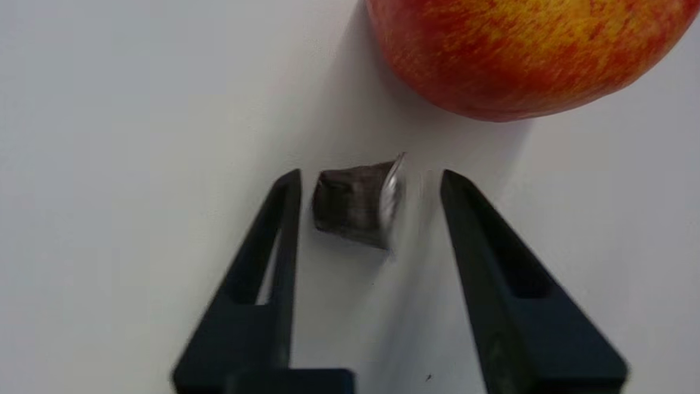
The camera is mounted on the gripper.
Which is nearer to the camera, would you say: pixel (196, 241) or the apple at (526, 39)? apple at (526, 39)
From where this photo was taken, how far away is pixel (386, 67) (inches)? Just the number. 5.3
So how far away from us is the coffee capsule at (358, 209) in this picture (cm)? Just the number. 11.8
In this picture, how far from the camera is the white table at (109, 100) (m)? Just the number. 0.126
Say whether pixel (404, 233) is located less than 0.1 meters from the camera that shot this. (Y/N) N
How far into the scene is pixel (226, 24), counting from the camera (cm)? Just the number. 12.8
